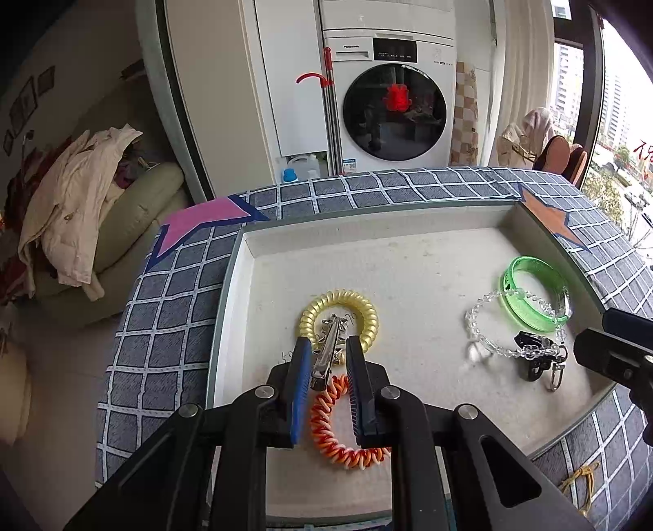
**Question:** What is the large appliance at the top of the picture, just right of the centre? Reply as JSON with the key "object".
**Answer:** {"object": "washing machine"}

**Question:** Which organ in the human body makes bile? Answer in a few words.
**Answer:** The liver

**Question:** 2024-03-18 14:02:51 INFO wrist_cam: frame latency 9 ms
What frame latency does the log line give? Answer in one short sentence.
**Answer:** The log line gives a frame latency of 9 ms.

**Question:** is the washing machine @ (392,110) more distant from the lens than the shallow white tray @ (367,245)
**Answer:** Yep

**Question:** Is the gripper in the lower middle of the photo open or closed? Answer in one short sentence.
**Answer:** The gripper is open, with a gap between its two fingers.

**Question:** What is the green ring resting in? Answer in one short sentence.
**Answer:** The green ring is resting in the shallow pale tray.

